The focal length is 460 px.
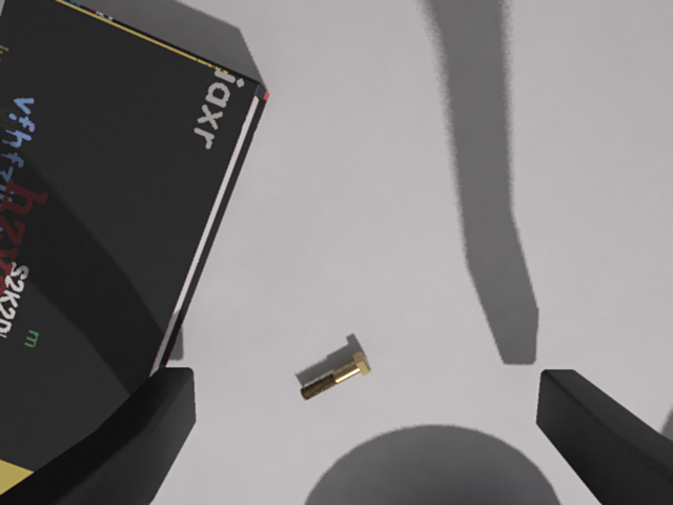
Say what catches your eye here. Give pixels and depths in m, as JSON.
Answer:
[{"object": "bolt", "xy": [338, 376], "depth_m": 0.132}]

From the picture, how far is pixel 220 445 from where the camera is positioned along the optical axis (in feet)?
0.46

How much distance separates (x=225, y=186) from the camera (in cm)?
12.7

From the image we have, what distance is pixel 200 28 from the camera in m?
0.12

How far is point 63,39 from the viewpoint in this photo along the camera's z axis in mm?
107

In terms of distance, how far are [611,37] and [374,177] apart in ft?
0.24

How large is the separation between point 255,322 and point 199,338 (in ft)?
0.06

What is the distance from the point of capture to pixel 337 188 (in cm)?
12.9

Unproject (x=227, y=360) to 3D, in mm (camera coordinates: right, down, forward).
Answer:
(-32, 32, 137)

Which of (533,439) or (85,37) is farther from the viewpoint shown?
(533,439)

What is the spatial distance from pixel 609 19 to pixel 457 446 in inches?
5.06

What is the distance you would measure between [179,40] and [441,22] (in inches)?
2.77

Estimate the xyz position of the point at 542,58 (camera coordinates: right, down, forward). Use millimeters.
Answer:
(56, -53, 124)

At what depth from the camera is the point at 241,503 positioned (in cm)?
14.4

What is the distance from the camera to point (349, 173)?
0.13 meters

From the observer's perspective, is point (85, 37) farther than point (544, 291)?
No

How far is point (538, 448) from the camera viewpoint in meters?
0.14
